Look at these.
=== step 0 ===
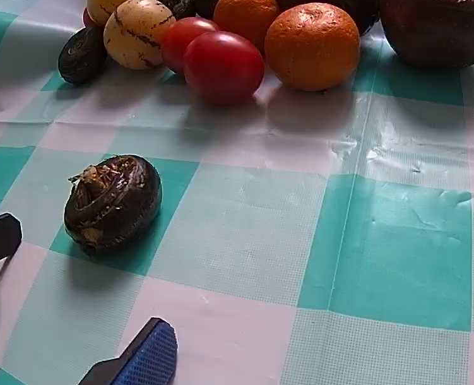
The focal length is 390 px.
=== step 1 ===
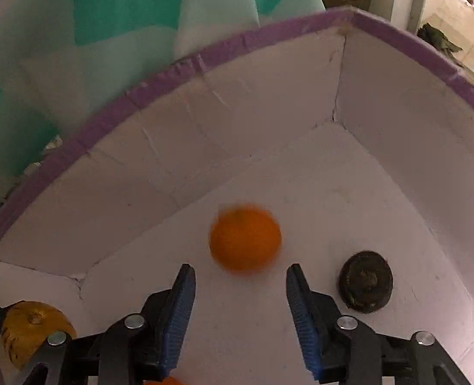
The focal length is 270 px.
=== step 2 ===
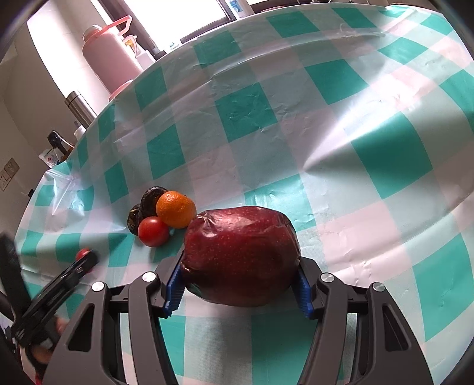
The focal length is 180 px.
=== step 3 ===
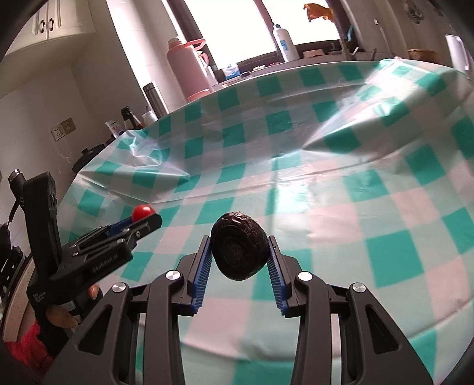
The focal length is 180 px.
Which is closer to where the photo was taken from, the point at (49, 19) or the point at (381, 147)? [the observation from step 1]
The point at (49, 19).
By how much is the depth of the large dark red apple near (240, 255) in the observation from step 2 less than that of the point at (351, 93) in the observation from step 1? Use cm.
9.8 centimeters.
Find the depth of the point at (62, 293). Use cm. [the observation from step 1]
18.3 centimeters.
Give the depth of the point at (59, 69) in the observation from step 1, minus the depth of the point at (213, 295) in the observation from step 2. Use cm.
2.3 centimeters.
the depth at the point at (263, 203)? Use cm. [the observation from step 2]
15.8 centimeters.
